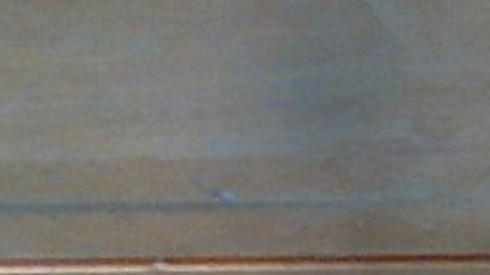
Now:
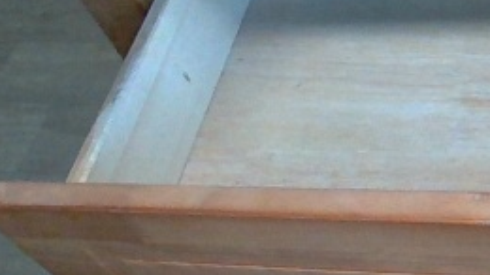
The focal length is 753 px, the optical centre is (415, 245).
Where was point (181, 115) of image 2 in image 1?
out of view
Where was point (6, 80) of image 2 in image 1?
out of view
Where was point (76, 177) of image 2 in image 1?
out of view
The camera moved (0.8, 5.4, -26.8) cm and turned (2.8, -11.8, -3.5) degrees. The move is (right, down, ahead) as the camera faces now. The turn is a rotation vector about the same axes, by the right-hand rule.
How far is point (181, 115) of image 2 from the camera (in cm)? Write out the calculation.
Same point in image 1: out of view, so can't triangulate
Estimated depth ~ 43.5 cm
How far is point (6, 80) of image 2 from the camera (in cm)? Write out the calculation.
Same point in image 1: out of view, so can't triangulate
Estimated depth ~ 100.7 cm
